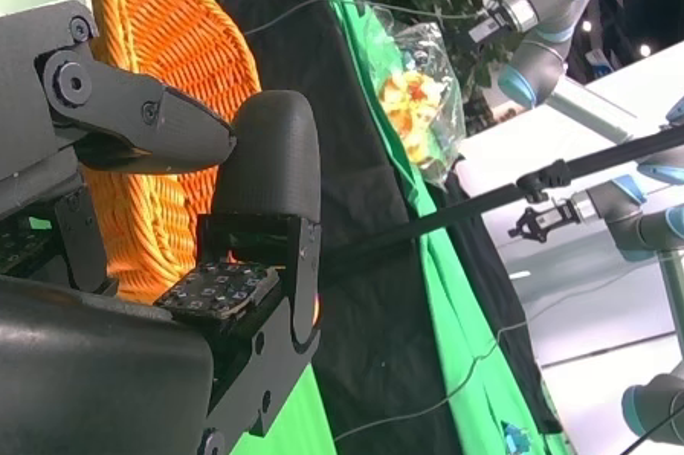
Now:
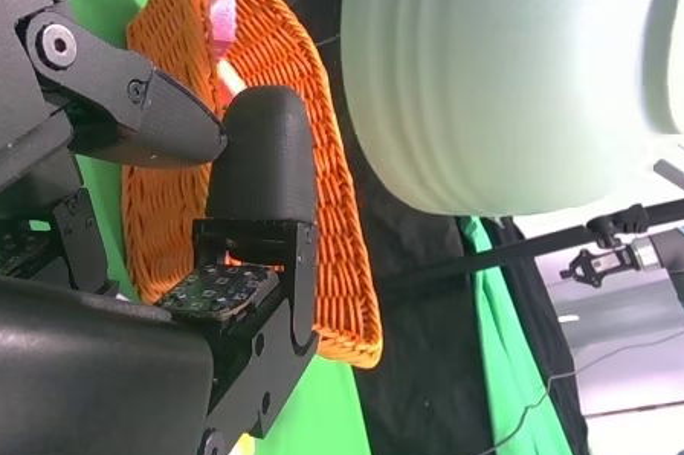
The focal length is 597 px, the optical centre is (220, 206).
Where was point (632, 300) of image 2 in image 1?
[577, 251]
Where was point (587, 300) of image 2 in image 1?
[536, 255]
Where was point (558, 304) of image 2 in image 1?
[509, 262]
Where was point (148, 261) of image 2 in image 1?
hidden
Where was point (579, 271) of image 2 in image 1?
[525, 228]
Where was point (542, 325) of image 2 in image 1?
[492, 282]
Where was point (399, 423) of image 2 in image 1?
[359, 385]
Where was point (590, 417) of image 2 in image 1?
[548, 366]
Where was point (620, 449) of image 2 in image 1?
[576, 392]
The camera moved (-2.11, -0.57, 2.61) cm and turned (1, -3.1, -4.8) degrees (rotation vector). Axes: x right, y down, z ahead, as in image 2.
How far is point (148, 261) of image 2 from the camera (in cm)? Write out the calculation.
In image 1: hidden, so can't triangulate
Depth ≈ 31.8 cm
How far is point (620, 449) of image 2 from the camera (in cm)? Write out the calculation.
In image 1: (576, 392)
Lens distortion: small
Without the rotation = (576, 392) rotated by (-1, 3.1, 4.8) degrees = (605, 442)
Parallax in x = 605 - 620 = -15 px
Pixels from centre = 605 - 220 = 385 px
Depth = (focal length · move right - pixels from centre · move ahead) / parallax = (597 · (-2.11) - 385 · 2.61) / (-15) = (-1259.67 - 1004.85) / (-15) = -2264.52 / (-15) = 151.0 cm
